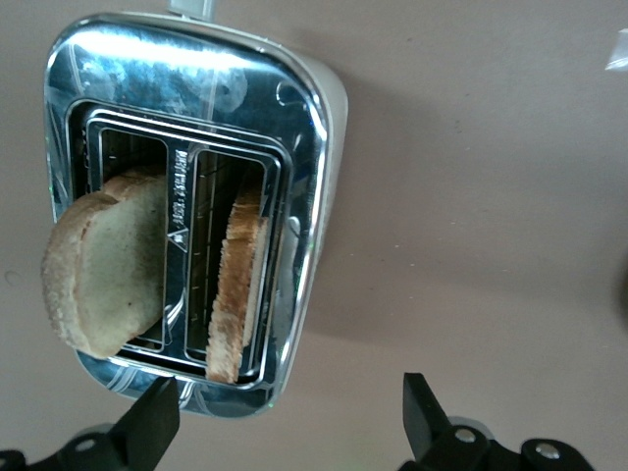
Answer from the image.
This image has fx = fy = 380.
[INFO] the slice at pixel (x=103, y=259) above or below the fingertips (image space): Above
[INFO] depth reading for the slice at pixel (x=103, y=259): 7.7 inches
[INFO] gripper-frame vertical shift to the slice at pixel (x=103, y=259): Up 1.9 inches
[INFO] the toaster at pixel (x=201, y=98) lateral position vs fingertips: Left 1.7 inches
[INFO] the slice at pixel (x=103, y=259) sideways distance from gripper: Left 4.0 inches
